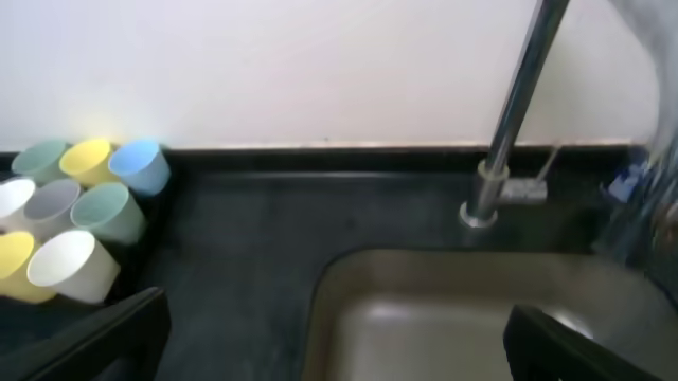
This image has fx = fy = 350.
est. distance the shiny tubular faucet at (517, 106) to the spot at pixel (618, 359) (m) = 0.323
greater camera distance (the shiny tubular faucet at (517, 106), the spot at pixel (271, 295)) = spot at pixel (271, 295)
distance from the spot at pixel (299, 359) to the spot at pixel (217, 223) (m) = 0.240
